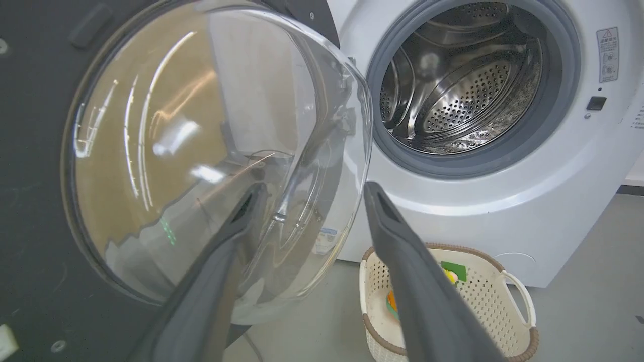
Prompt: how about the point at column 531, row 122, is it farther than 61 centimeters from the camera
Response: nope

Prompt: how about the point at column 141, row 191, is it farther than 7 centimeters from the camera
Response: yep

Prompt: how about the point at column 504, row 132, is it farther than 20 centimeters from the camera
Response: yep

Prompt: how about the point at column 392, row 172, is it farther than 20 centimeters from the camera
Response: yep

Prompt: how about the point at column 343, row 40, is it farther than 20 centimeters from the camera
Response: yep

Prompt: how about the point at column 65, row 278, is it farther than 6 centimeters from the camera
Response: yep

